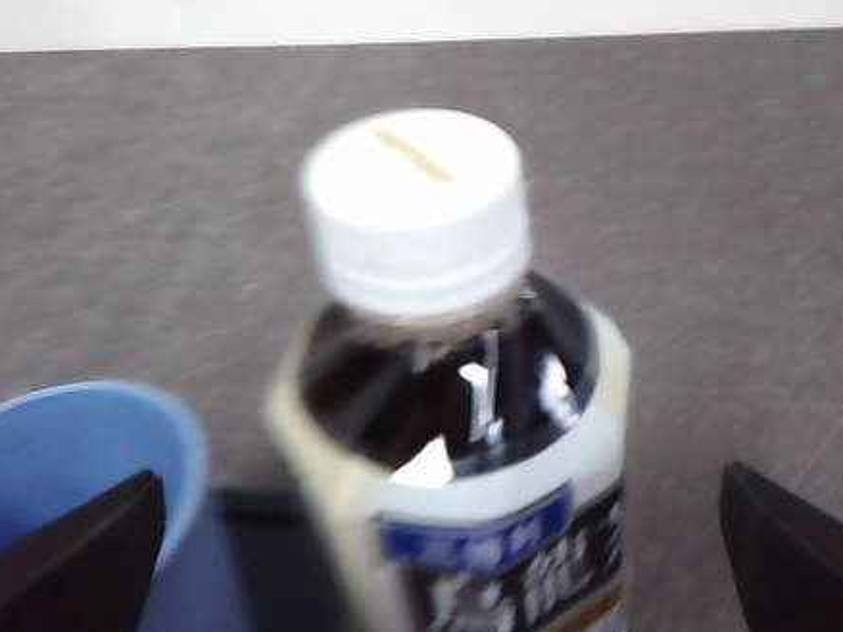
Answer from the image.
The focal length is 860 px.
how far should the hand go to the side and up or down to be in front of the bottle located at (x=446, y=410)
I need it in mm. A rough figure will do. Format: JSON Positive means right and up.
Answer:
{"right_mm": 0, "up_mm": 10}
How far is the bottle located at (x=446, y=410) in front of your fingers, counting only the direction they point in mm? A rough figure will do. Format: JSON
Answer:
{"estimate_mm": 6}
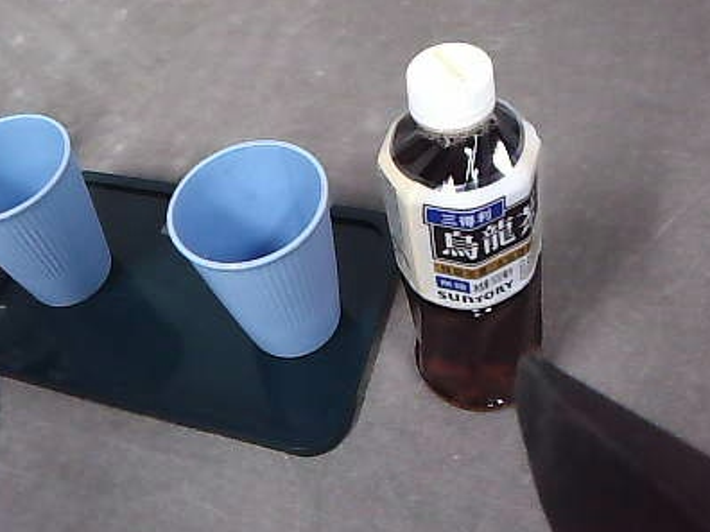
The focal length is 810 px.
How far is the tray located at (x=153, y=346) in front of your fingers, counting only the direction they point in mm? A rough figure will do. Format: JSON
Answer:
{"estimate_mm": 314}
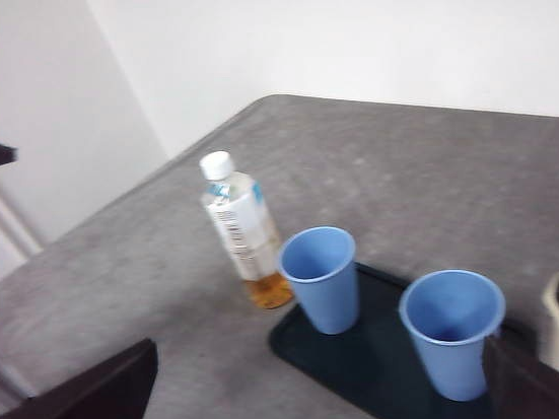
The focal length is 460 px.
How far is the bottle located at (x=233, y=200) in front of your fingers, counting only the direction they point in mm? A rough figure will do. Format: JSON
Answer:
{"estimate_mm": 363}
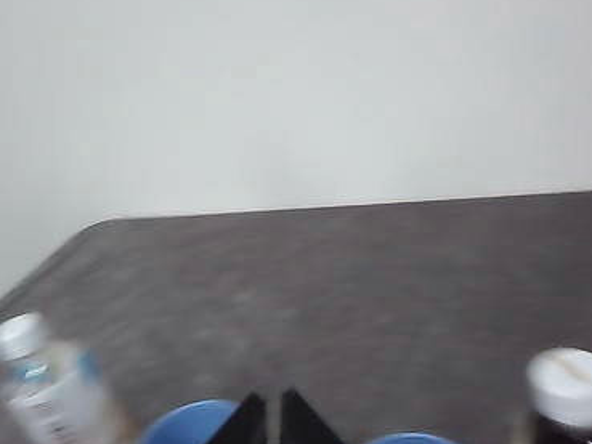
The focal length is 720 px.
How far is the bottle located at (x=76, y=425) in front of your fingers, counting only the direction they point in mm? A rough figure will do. Format: JSON
Answer:
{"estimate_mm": 328}
